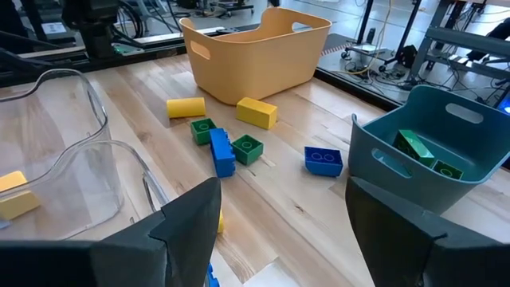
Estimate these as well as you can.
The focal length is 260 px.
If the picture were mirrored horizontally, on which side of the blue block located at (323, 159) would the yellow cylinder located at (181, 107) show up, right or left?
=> Right.
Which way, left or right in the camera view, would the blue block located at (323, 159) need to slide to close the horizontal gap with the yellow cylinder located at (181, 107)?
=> Left.
